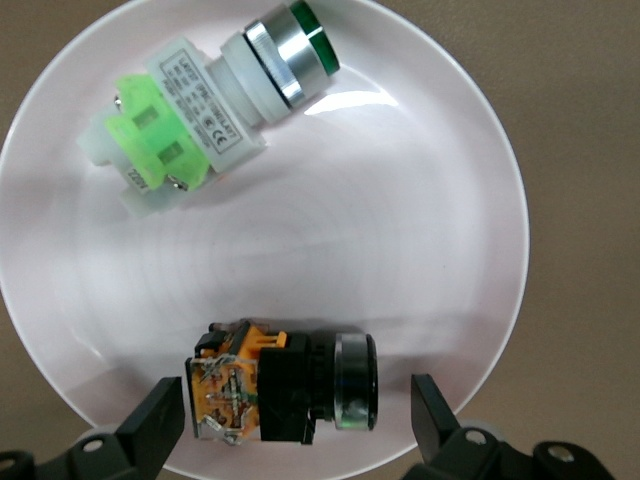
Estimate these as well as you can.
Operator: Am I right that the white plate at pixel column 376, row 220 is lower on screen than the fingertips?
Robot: no
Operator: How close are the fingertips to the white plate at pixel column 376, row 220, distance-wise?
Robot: around 0.076 meters
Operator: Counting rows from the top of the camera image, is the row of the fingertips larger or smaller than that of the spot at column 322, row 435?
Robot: smaller
